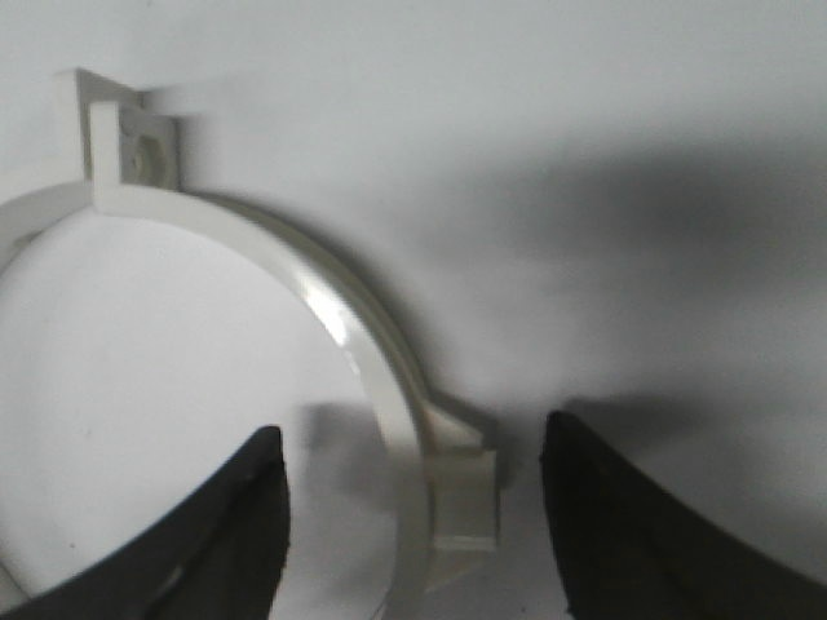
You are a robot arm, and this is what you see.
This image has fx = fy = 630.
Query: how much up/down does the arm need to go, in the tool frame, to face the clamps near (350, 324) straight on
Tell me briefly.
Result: 2.5 cm up in the wrist view.
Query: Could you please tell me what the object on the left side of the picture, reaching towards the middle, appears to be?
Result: It appears to be a ring-shaped plastic clamp with tabs sticking out from its outer edge.
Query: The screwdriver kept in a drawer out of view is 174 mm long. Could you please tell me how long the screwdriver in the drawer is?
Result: 174 mm
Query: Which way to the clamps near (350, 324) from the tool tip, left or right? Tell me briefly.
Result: Confirmed: left.
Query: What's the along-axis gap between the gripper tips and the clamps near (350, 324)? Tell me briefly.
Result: Approximately 0.8 cm.
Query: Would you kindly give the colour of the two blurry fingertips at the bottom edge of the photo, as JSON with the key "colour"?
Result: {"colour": "black"}
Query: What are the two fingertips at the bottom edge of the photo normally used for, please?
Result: Gripping and holding objects
